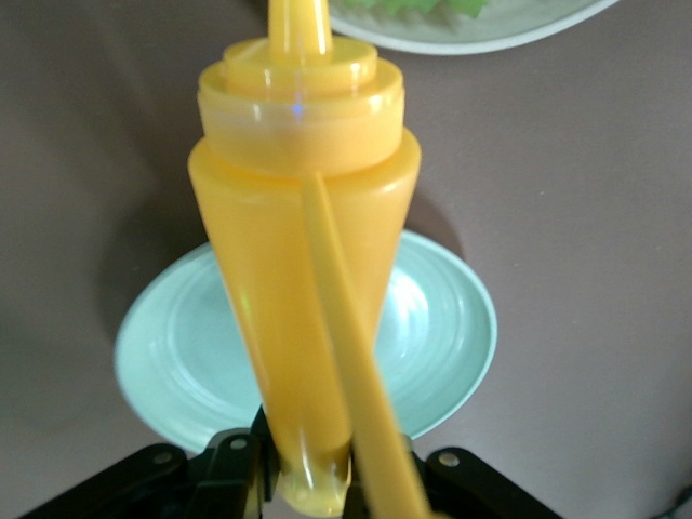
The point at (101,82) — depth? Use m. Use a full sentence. Relative to the camera, the point at (101,82) sits at a depth of 0.153m.
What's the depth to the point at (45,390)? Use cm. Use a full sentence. Seen from the camera, the point at (45,390) lies at a depth of 24.6cm.
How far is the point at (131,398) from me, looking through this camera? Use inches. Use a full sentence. The estimated depth of the point at (131,398) from the camera is 8.6in.
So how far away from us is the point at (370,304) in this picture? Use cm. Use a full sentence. The camera is separated from the point at (370,304) by 9.1cm.
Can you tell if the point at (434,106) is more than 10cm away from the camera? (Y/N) Y.
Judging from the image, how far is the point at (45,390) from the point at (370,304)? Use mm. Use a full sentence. distance from the point at (45,390) to the point at (370,304) is roughly 250mm
